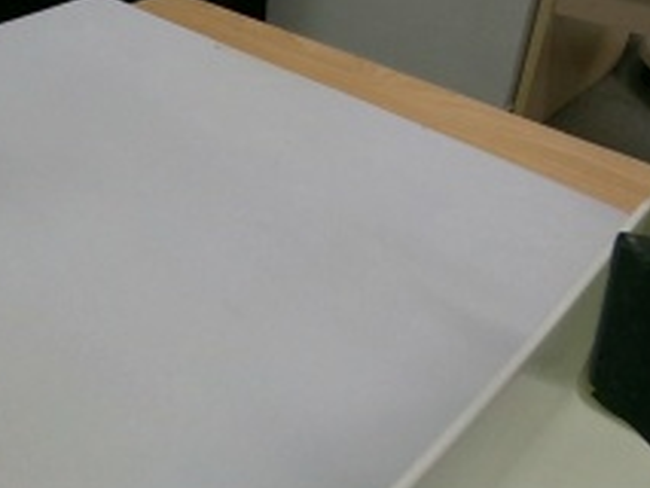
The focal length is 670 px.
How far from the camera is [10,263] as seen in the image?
342 mm

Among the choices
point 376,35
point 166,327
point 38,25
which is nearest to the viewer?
point 166,327

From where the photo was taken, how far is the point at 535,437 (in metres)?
0.28

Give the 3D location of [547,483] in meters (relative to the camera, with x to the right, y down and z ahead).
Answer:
(0.082, 0.091, 0.273)

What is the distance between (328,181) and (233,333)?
0.14m

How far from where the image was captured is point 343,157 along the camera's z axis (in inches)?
17.48

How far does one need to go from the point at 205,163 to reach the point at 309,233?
3.83 inches

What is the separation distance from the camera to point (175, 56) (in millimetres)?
558

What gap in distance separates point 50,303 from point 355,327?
6.03 inches

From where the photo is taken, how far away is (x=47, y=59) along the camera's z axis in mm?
545

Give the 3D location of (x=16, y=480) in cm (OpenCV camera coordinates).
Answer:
(-12.1, 9.4, 24.9)

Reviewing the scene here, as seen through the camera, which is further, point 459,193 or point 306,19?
point 306,19

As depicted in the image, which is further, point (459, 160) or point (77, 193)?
point (459, 160)

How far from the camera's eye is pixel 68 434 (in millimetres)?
267

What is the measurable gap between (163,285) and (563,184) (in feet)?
0.91

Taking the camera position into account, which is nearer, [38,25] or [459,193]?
[459,193]

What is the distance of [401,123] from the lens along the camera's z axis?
48.2 centimetres

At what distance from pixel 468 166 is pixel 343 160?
0.260 feet

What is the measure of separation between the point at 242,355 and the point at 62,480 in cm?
9.5

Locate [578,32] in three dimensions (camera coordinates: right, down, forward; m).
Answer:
(0.583, -0.501, 1.650)

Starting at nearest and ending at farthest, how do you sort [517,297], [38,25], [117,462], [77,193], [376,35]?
[117,462] < [517,297] < [77,193] < [38,25] < [376,35]

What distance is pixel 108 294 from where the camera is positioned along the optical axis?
0.33m

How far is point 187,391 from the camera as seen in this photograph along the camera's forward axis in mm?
289
